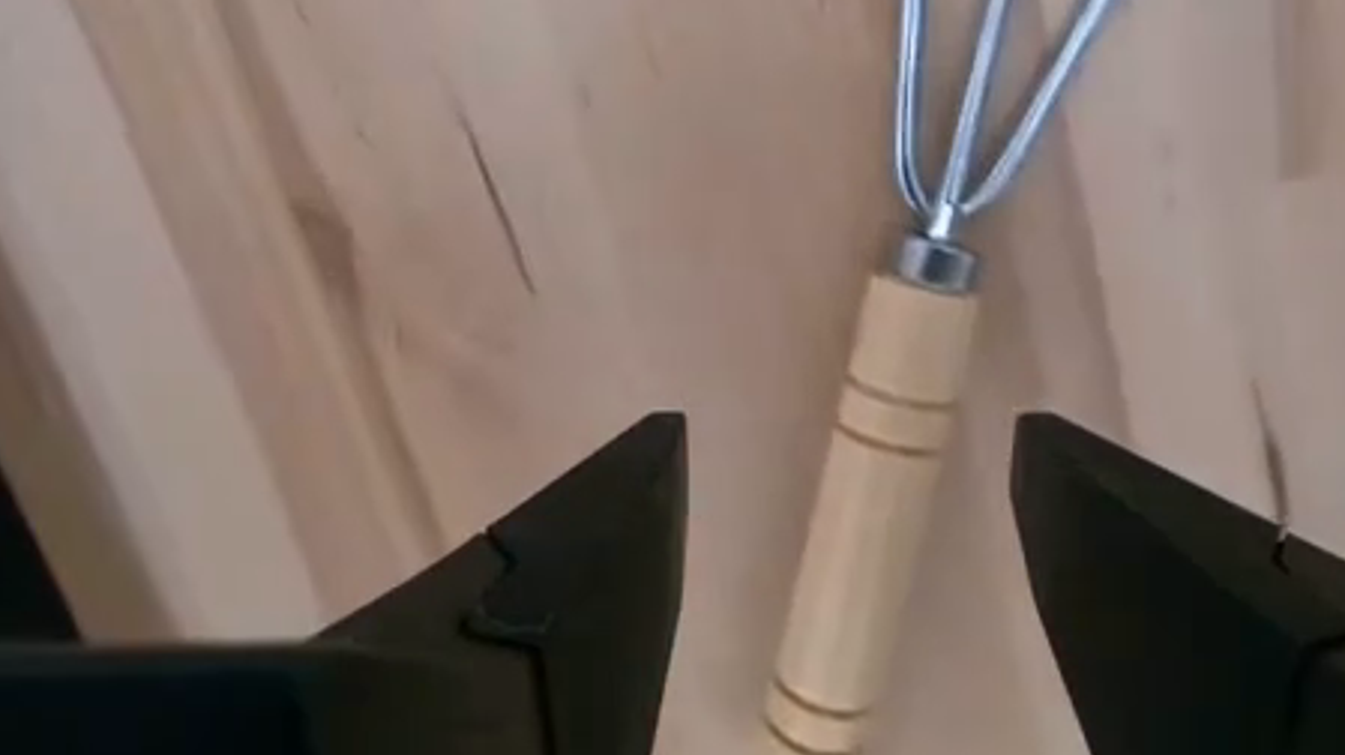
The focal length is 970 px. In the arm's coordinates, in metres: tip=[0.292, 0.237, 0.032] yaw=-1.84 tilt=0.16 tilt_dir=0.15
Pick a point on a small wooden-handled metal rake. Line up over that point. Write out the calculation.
Small wooden-handled metal rake: at (918, 307)
Where the gripper would land: (853, 379)
Offset right in the picture: about 0.009 m
Offset up in the picture: about 0.011 m
Picture right, in the arm's axes = (cos(yaw), sin(yaw)) = (cos(-1.84), sin(-1.84)) = (-0.266, -0.964)
Picture up, in the arm's axes = (-sin(yaw), cos(yaw)) = (0.964, -0.266)
Move = offset right * picture right + offset up * picture up = 0.009 * (-0.266, -0.964) + 0.011 * (0.964, -0.266) = (0.008, -0.012) m
Goal = tip + move = (0.292, 0.237) + (0.008, -0.012) = (0.300, 0.225) m
Distance to move = sqrt(0.008^2 + (-0.012)^2) = 0.014 m
Lined up before the move (within 0.02 m)? 0.014 < 0.02, so yes
